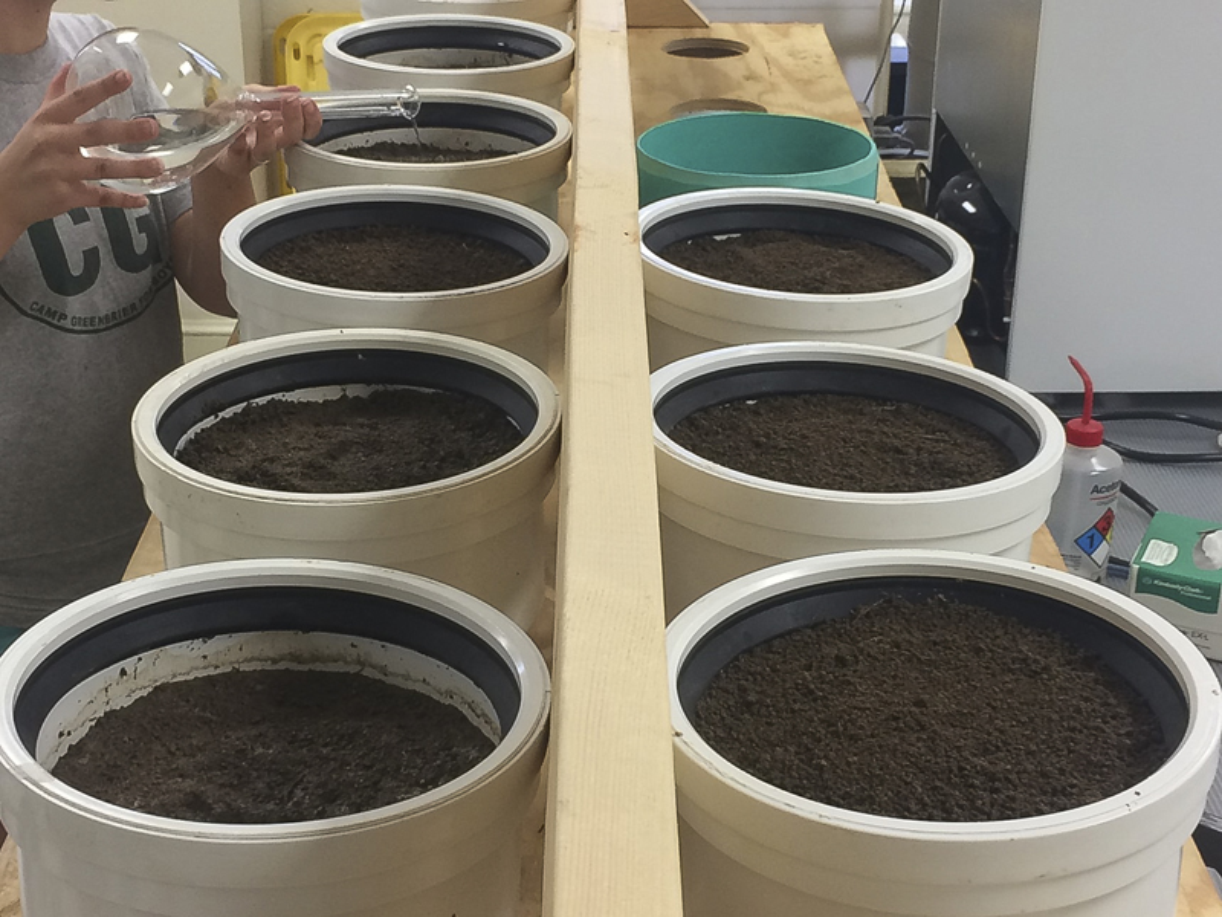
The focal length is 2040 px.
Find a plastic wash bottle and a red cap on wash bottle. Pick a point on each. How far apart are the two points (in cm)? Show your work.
Plastic wash bottle: pixel (1086, 492), depth ~ 171.5 cm
Red cap on wash bottle: pixel (1085, 424), depth ~ 172.4 cm
Difference in the image plane ~ 5.8 cm
Depth difference = 172.4 - 171.5 = 0.9 cm
Distance = sqrt(difference in the image plane**2 + depth difference**2) = sqrt(5.8**2 + 0.9**2) = 5.9 cm
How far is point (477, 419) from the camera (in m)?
1.01
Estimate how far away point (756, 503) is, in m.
0.92
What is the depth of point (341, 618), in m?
0.90
